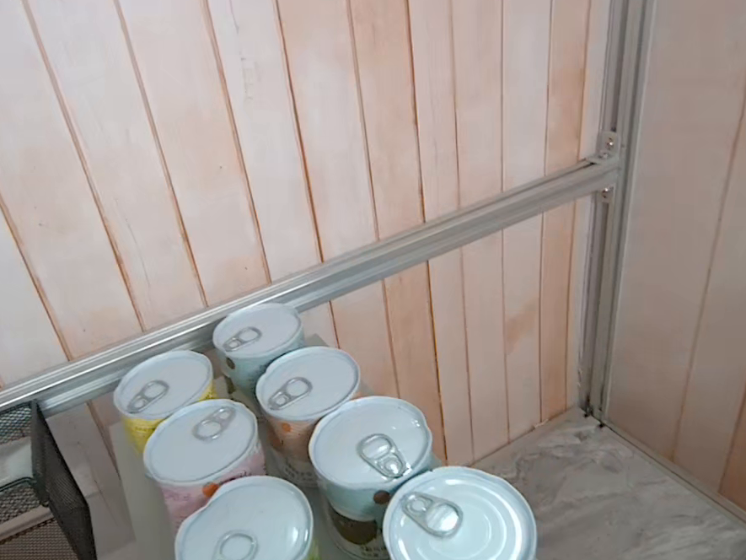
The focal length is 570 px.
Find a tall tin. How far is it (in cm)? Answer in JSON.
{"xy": [373, 436], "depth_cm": 35.0}
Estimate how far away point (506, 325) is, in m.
0.830
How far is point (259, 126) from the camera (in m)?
0.569
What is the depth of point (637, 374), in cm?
87.3
